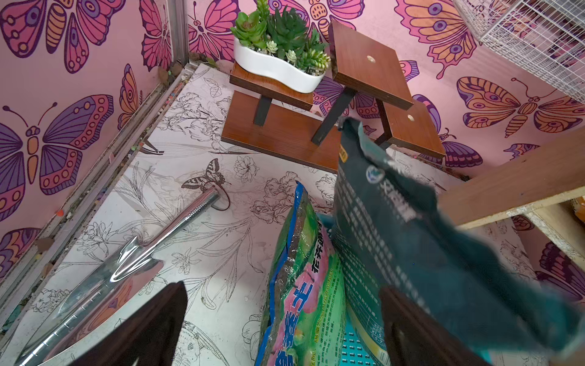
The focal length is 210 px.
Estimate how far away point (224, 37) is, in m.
0.516
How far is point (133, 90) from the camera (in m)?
0.428
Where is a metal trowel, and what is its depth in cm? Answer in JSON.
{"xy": [131, 267], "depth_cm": 29.6}
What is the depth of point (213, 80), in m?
0.523
